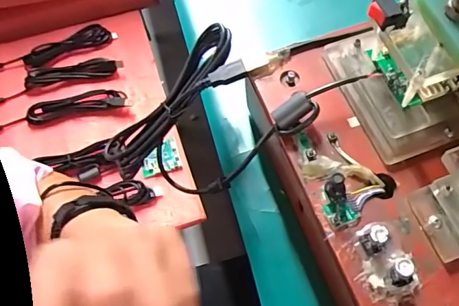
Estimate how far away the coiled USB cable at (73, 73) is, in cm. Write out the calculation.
Edges: (24, 80), (122, 64)
Physical size ≈ 16.9 cm
Size in the image = √((122 − 24)² + (80 − 64)²) = 99 px
Focal length ≈ 440 px
Depth = focal length × physical size ÷ size in the image = 440 × 16.9 ÷ 99 = 75.1 cm
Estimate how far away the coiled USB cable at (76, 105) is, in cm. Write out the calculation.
Edges: (25, 116), (126, 95)
Physical size ≈ 16.7 cm
Size in the image = √((126 − 25)² + (116 − 95)²) = 103 px
Depth = focal length × physical size ÷ size in the image = 440 × 16.7 ÷ 103 = 71.3 cm
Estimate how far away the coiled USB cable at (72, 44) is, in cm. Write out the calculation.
Edges: (22, 60), (109, 30)
Physical size ≈ 15.9 cm
Size in the image = √((109 − 22)² + (60 − 30)²) = 92 px
Depth = focal length × physical size ÷ size in the image = 440 × 15.9 ÷ 92 = 76.0 cm
